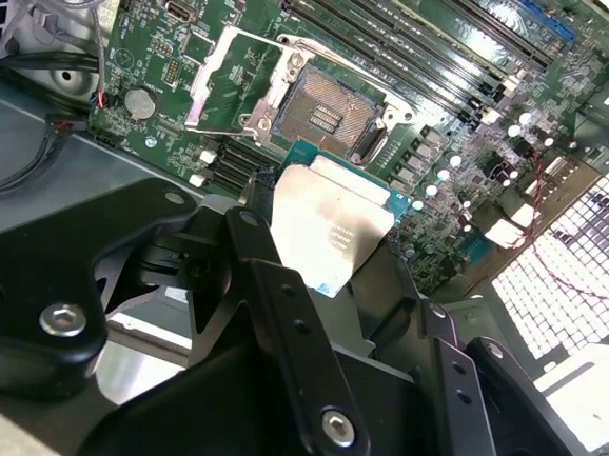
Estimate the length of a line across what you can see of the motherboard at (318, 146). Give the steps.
Actual span ≈ 31.9 cm
Endpoints: (112, 146), (577, 146)
Apparent span = 577 − 112 = 465 px
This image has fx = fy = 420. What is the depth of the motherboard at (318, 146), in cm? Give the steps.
Distance from the camera = focal length × actual span ÷ apparent span = 420 × 31.9 ÷ 465 = 28.8 cm
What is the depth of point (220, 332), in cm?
9.6
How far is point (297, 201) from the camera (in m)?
0.141
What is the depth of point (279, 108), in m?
0.275
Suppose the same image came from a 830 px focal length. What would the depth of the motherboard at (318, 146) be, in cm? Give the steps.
Distance from the camera = focal length × actual span ÷ apparent span = 830 × 31.9 ÷ 465 = 56.9 cm
